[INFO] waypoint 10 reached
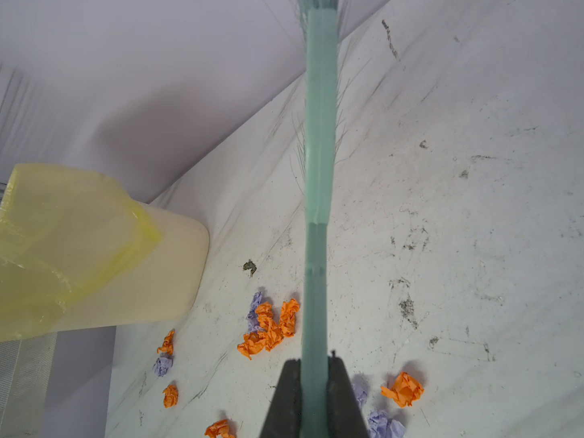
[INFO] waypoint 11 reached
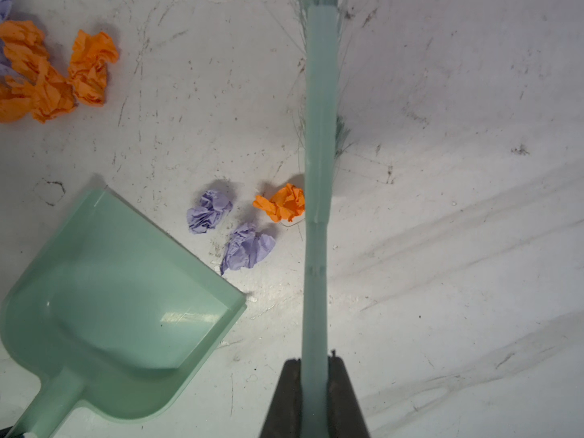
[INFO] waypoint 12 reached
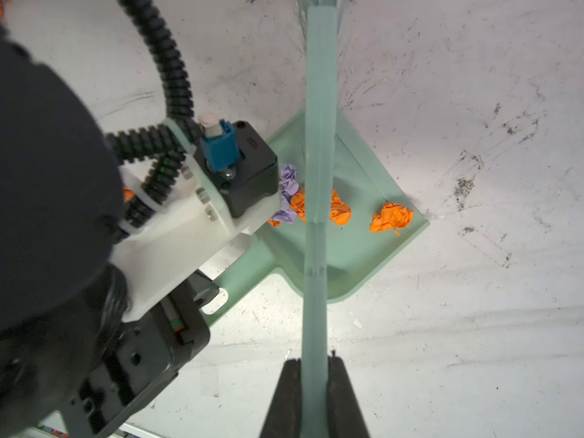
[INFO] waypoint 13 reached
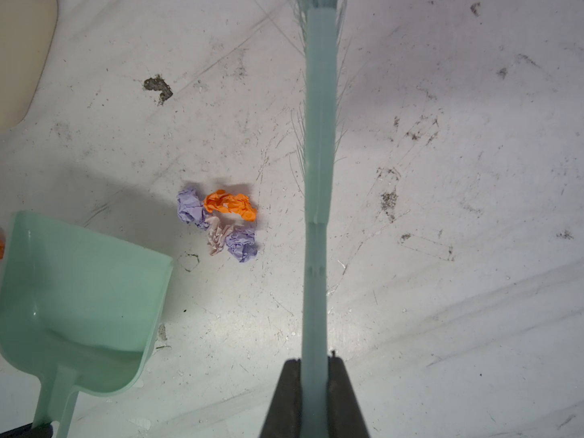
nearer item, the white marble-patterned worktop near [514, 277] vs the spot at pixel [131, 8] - the white marble-patterned worktop near [514, 277]
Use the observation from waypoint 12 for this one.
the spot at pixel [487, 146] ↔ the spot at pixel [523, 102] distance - 0.045 metres
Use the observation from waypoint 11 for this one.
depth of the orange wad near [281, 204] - 0.203 metres
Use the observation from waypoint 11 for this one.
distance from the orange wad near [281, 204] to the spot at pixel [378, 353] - 0.150 metres
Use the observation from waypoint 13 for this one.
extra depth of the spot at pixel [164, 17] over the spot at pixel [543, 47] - 0.063 metres
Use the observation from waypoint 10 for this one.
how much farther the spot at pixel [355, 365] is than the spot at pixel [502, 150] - 0.052 metres
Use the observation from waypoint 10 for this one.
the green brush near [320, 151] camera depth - 0.091 metres
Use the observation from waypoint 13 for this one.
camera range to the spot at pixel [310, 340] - 0.084 metres
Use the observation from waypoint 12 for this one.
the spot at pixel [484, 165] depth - 0.229 metres
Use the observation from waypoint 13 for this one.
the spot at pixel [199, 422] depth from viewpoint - 0.319 metres
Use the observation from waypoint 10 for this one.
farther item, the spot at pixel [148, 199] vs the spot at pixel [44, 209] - the spot at pixel [148, 199]
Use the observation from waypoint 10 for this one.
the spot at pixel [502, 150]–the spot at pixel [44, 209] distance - 0.504 metres
